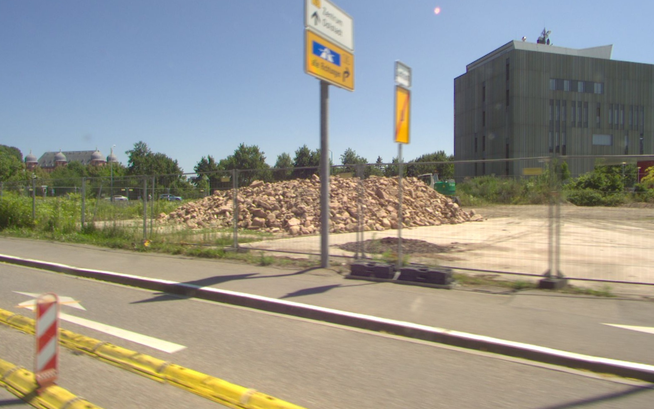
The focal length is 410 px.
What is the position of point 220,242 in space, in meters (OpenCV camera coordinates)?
(-3.05, 1.06, 11.88)

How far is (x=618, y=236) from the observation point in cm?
1382

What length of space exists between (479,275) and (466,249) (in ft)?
11.5

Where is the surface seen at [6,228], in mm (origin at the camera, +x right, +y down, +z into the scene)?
(-12589, 898, 16404)

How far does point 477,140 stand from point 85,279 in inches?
2926

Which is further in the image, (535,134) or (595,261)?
(535,134)

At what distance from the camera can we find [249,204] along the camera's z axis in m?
18.1

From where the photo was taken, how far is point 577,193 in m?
47.2

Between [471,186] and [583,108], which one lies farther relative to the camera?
[583,108]

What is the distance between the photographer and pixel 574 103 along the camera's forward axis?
67265 mm

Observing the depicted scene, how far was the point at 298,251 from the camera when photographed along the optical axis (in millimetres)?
10548

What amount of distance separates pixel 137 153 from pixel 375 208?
220 ft

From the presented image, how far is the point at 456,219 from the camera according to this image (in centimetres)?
2033

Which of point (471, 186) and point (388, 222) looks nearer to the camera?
point (388, 222)

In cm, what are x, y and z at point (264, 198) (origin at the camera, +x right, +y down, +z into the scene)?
(-288, -29, 1897)

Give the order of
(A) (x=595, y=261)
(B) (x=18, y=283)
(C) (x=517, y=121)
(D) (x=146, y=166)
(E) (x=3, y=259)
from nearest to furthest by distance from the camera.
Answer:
(B) (x=18, y=283)
(A) (x=595, y=261)
(E) (x=3, y=259)
(C) (x=517, y=121)
(D) (x=146, y=166)

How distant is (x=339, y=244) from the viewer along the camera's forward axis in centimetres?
1198

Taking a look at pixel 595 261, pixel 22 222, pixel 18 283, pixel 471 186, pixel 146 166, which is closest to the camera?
pixel 18 283

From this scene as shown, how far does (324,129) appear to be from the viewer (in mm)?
7692

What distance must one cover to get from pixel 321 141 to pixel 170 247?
5.71 m

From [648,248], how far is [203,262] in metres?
11.8

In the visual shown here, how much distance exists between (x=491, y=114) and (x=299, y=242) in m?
66.7

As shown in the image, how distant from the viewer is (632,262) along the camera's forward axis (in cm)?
885
